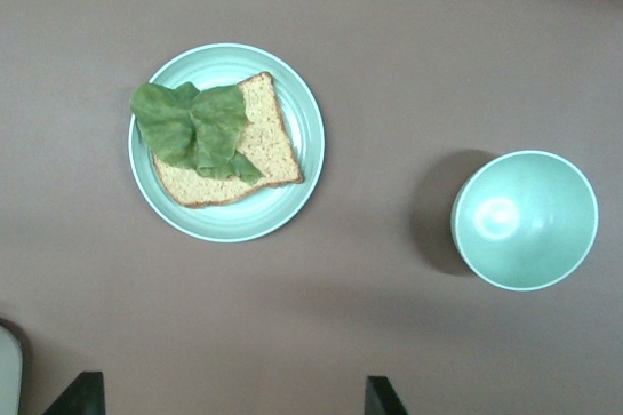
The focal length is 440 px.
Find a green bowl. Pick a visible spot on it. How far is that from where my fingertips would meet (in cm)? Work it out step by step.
Where the fingertips would meet: pixel (235, 399), depth ≈ 16.4 cm
Green bowl: pixel (525, 213), depth ≈ 46.2 cm
Forward = object depth − fingertip depth = 46.2 − 16.4 = 29.8 cm
Right of the fingertips ≈ 28.5 cm
Down from the fingertips ≈ -8.2 cm
Straight-line distance = √(forward² + right² + down²) = √(29.8² + 28.5² + (-8.2)²) = 42.0 cm
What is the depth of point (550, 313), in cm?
48.2
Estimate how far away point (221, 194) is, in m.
0.457
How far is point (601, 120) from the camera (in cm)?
45.9
